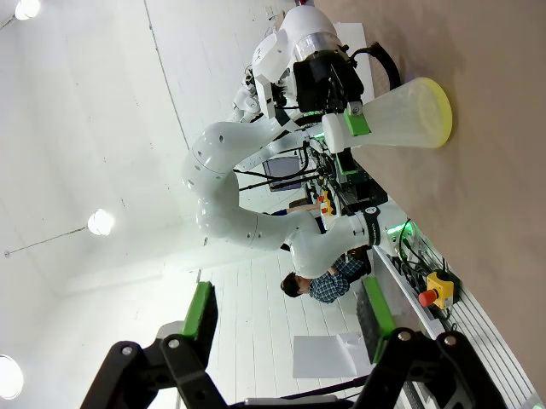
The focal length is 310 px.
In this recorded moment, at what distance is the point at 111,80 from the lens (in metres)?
3.589

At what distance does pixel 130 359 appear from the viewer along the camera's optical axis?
96mm

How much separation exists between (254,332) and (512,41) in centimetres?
300.8

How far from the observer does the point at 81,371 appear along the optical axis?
2510 mm

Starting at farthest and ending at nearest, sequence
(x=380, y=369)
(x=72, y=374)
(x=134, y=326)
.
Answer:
(x=134, y=326), (x=72, y=374), (x=380, y=369)

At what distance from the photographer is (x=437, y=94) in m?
0.363

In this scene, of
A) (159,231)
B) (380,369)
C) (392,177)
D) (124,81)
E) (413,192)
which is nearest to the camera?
(380,369)

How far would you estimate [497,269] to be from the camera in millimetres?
322

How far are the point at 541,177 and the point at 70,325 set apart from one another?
170.32 inches

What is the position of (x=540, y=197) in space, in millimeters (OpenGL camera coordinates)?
(263, 12, -225)

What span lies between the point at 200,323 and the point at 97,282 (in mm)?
4568

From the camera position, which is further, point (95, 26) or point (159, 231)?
point (159, 231)

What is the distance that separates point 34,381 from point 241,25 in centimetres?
519.0

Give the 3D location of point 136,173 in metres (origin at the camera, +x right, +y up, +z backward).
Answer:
(-2.059, 0.542, -4.323)

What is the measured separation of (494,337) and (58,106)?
4.961 m

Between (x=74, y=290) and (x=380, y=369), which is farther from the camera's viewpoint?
(x=74, y=290)

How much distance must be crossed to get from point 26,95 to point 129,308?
339.3cm

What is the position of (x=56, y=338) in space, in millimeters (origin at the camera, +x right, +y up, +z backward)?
(-2682, -1596, -2913)

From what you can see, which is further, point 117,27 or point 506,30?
point 117,27

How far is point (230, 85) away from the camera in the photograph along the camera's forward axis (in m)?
4.107

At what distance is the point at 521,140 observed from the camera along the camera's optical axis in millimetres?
236

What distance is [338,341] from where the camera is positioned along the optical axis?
1.506 m

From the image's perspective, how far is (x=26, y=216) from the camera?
10.975 feet
